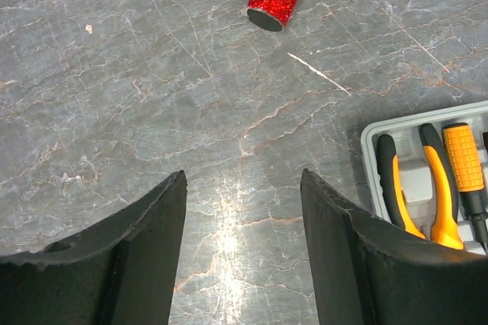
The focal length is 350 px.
**To centre the tool kit case @ x=486, y=115 by extending the frame, which side should I extend, left or right?
[A] right [B] left**
A

**Suppose the tool kit case @ x=486, y=115 gets nudged to the left in the picture; would it end up more centred?
[A] yes [B] no**
A

